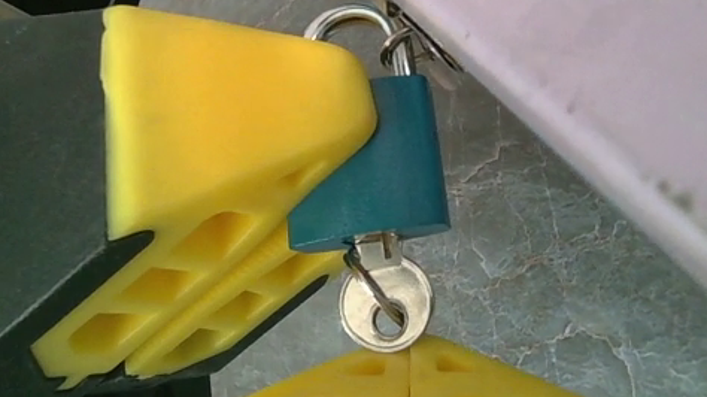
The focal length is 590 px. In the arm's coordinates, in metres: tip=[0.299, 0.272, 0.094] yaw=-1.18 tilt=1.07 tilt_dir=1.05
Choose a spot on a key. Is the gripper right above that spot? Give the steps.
Key: at (387, 306)
Spot straight below the gripper: (647, 350)
Error right in the image ≈ 0.003 m
Error up in the image ≈ 0.008 m
Image right, in the arm's axes = (cos(yaw), sin(yaw)) = (cos(-1.18), sin(-1.18)) = (0.381, -0.925)
Image up, in the arm's axes = (-sin(yaw), cos(yaw)) = (0.925, 0.381)
Move = error right · image right + error up · image up = 0.003 · (0.381, -0.925) + 0.008 · (0.925, 0.381) = (0.009, 0.000) m
Target = tip + move = (0.299, 0.272) + (0.009, 0.000) = (0.308, 0.272) m
Length of the move = √(0.009² + 0.000²) = 0.009 m
Lined up (within 0.02 m)? 0.009 < 0.02, so yes
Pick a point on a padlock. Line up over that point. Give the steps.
Padlock: at (378, 170)
Spot straight below the gripper: (647, 350)
Error right in the image ≈ 0.008 m (as if seen from straight overhead; perspective puts the point's pixel left of the landing spot)
Error up in the image ≈ 0.027 m
Image right, in the arm's axes = (cos(yaw), sin(yaw)) = (cos(-1.18), sin(-1.18)) = (0.381, -0.925)
Image up, in the arm's axes = (-sin(yaw), cos(yaw)) = (0.925, 0.381)
Move = error right · image right + error up · image up = 0.008 · (0.381, -0.925) + 0.027 · (0.925, 0.381) = (0.028, 0.003) m
Target = tip + move = (0.299, 0.272) + (0.028, 0.003) = (0.327, 0.275) m
Length of the move = √(0.028² + 0.003²) = 0.028 m
Lined up already (within 0.02 m)? 0.028 ≥ 0.02, so no
